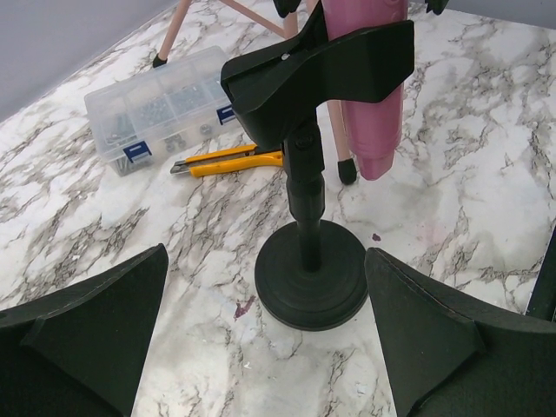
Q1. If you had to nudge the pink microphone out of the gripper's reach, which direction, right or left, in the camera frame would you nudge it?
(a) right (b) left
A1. a

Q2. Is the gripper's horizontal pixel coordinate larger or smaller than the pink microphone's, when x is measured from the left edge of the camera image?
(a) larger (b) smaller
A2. b

